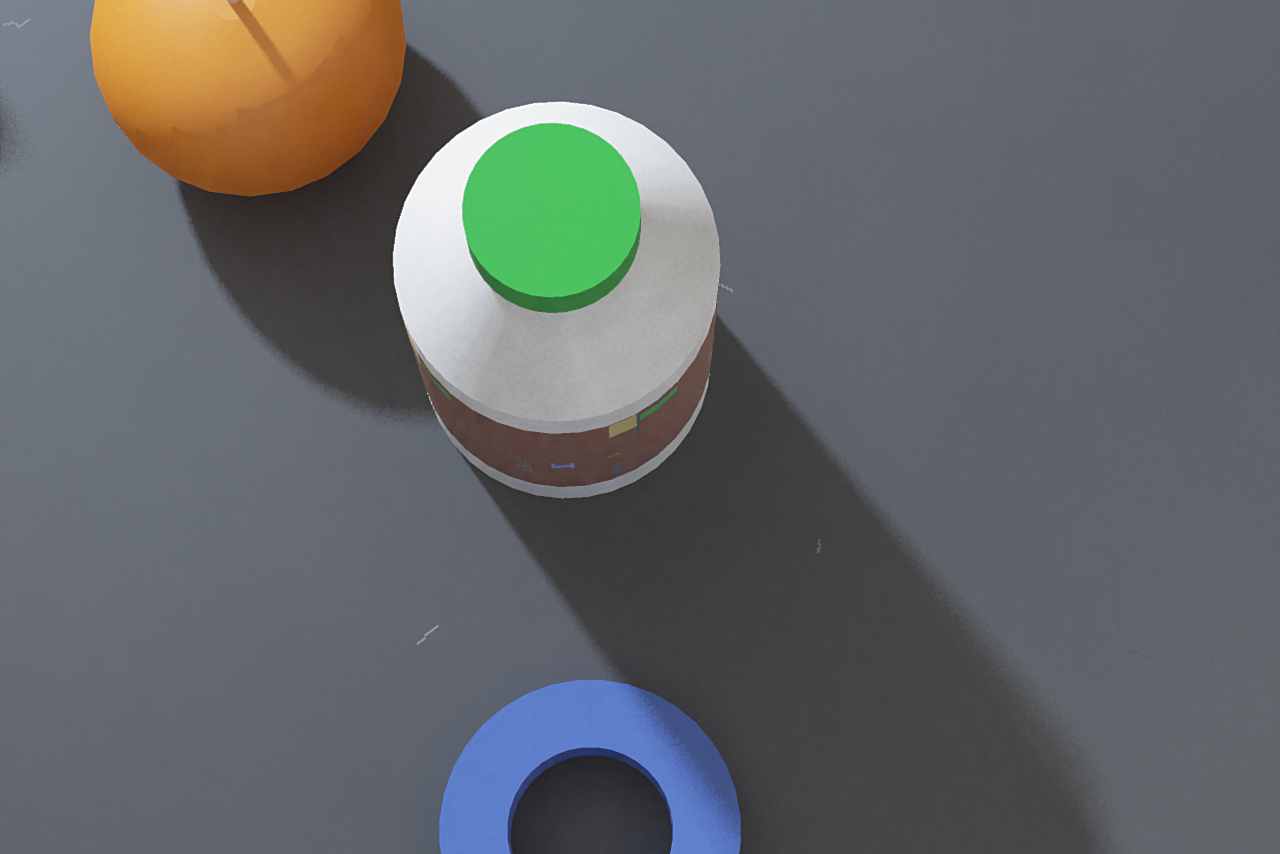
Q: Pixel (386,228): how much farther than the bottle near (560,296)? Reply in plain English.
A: Pixel (386,228) is 5.2 in farther back.
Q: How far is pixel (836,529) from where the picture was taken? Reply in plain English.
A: Roughly 27.9 in.
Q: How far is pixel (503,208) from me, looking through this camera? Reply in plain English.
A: The camera is 23.2 in from pixel (503,208).
